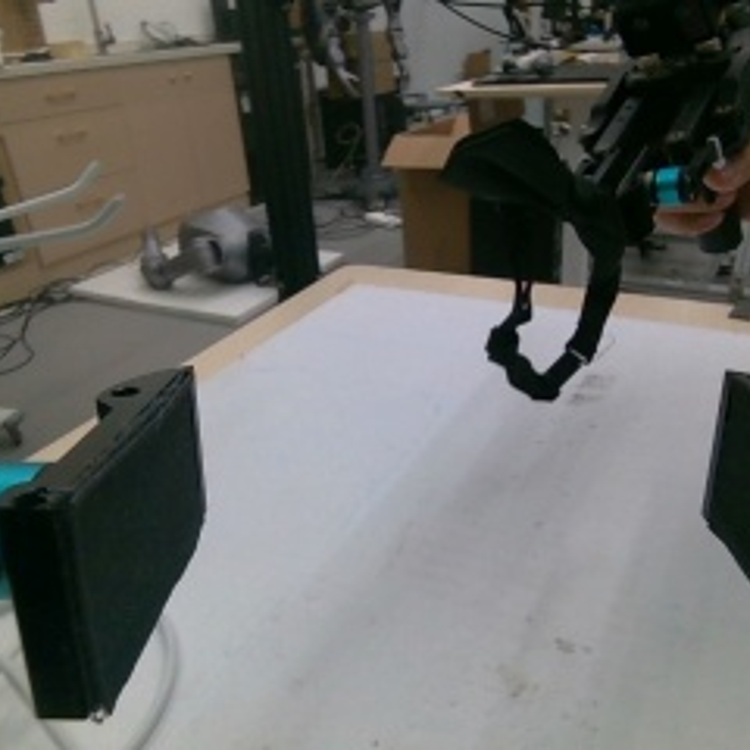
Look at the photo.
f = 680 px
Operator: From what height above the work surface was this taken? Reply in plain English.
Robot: It's 256 mm up.
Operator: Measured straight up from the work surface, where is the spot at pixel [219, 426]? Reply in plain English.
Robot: Its height is 0 mm.
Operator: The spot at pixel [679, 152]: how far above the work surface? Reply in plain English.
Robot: It's 201 mm up.
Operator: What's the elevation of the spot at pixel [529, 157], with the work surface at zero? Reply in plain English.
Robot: Its height is 210 mm.
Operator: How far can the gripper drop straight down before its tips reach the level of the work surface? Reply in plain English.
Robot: The tips are 197 mm up.
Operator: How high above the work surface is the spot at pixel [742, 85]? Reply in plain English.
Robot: It's 224 mm up.
